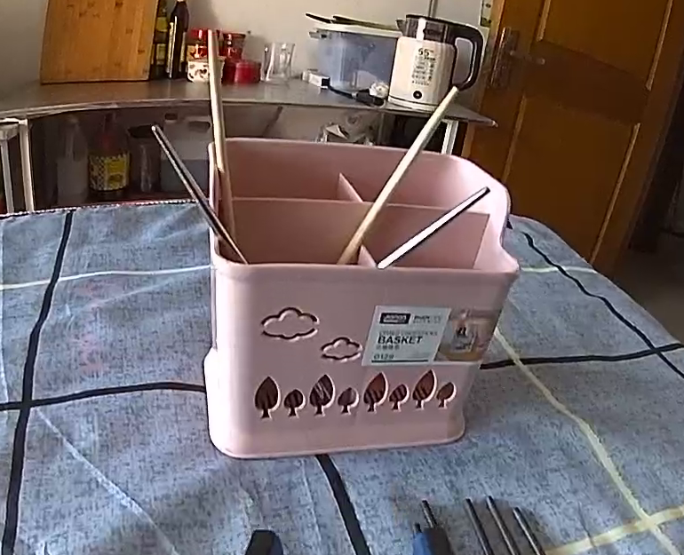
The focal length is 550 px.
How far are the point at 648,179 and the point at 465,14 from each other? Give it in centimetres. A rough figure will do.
89
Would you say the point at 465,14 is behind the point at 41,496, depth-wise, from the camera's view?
yes
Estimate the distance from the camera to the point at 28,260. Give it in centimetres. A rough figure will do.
43
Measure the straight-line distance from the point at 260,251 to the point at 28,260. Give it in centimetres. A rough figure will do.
29
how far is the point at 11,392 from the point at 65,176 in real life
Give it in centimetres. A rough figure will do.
126
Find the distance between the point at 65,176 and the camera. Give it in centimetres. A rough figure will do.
135
